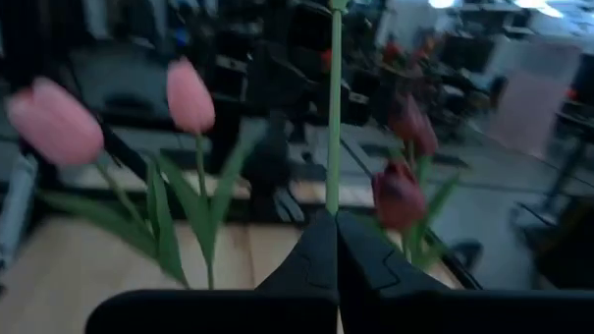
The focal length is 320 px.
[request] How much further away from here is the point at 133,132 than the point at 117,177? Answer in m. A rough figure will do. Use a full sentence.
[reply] Seen from the camera, the point at 133,132 lies further off than the point at 117,177 by about 0.2 meters.
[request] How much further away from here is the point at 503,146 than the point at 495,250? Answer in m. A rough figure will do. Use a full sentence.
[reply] Seen from the camera, the point at 503,146 lies further off than the point at 495,250 by about 2.3 meters.
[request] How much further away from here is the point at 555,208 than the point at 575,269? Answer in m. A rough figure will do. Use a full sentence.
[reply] Seen from the camera, the point at 555,208 lies further off than the point at 575,269 by about 1.0 meters.
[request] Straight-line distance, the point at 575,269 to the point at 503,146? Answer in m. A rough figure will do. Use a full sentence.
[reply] A string stretched from the point at 575,269 to the point at 503,146 would measure 3.1 meters.
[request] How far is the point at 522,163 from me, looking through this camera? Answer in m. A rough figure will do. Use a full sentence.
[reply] Seen from the camera, the point at 522,163 lies at a depth of 4.2 meters.
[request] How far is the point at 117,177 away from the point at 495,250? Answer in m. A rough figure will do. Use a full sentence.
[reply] The segment joining the point at 117,177 and the point at 495,250 has a length of 2.4 meters.
